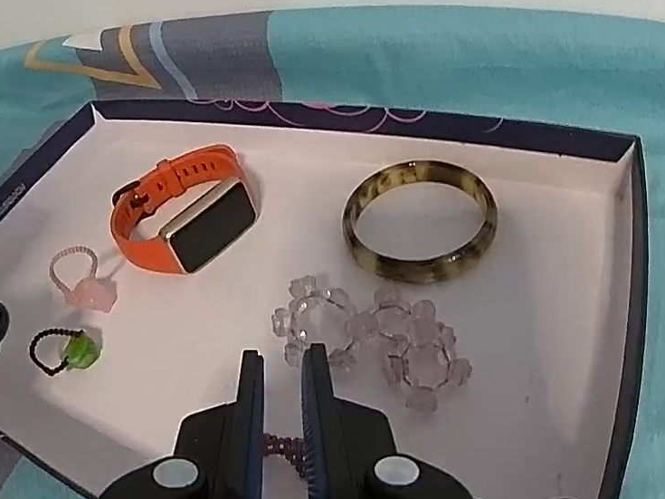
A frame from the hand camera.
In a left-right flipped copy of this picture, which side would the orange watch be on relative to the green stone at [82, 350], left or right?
left
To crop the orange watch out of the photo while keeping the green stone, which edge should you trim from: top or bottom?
top
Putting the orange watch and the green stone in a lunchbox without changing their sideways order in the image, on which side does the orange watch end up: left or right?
right
